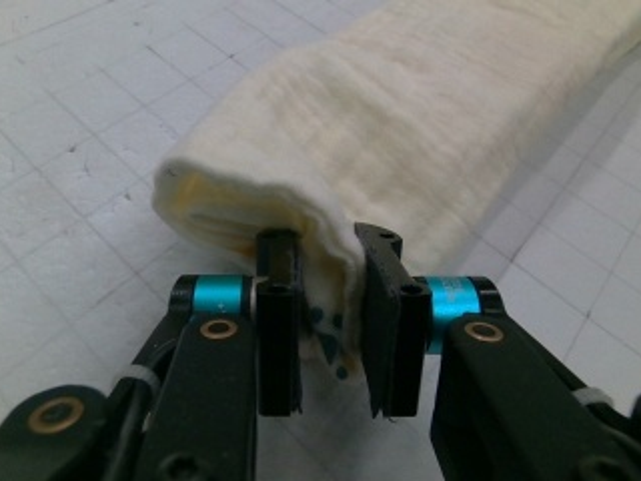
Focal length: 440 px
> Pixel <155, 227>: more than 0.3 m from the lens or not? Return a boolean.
false
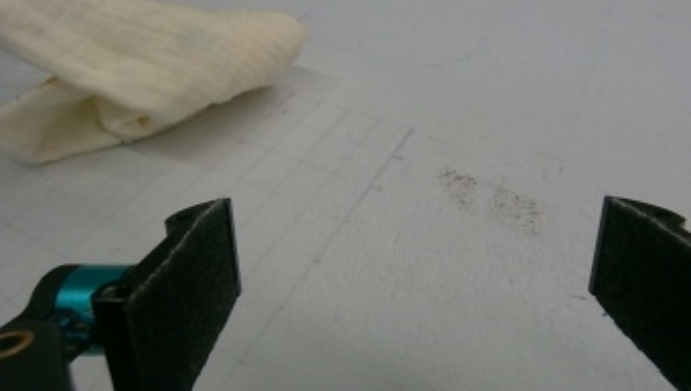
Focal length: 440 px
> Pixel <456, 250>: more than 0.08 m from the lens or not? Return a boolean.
true
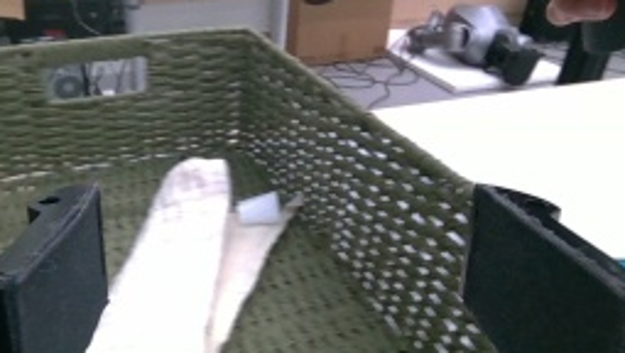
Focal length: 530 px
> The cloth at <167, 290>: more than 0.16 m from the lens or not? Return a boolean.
true
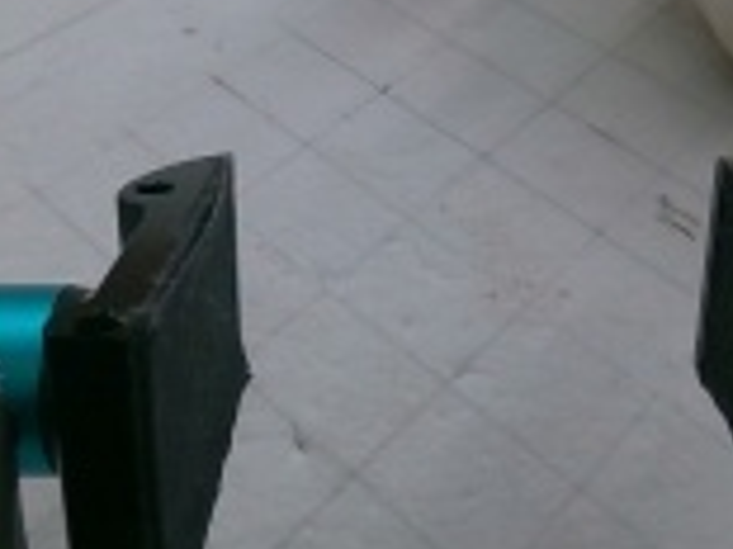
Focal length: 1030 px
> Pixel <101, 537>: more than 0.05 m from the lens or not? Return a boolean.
true
